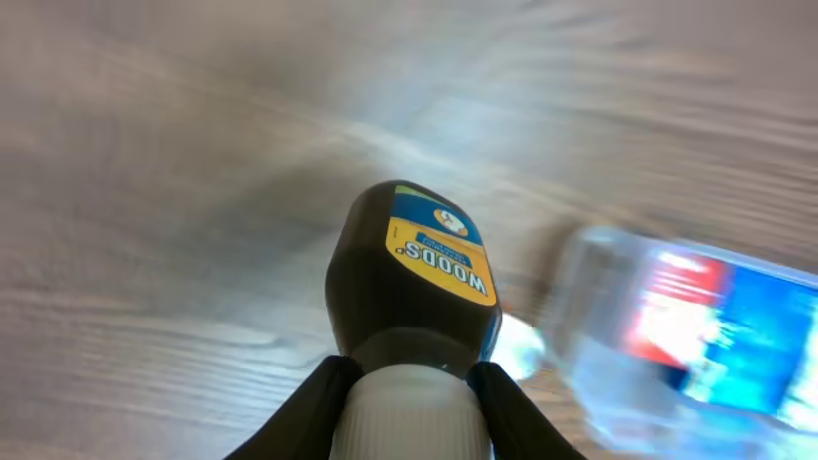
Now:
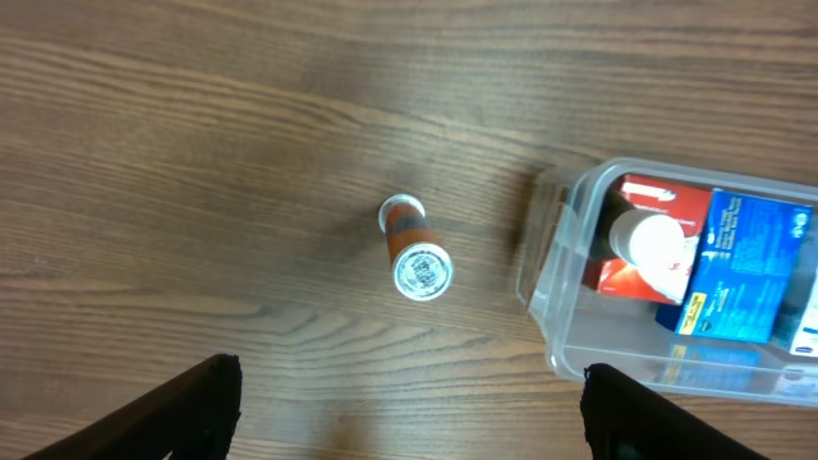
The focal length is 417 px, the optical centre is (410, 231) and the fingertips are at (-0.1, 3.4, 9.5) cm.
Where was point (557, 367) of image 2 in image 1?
[603, 438]
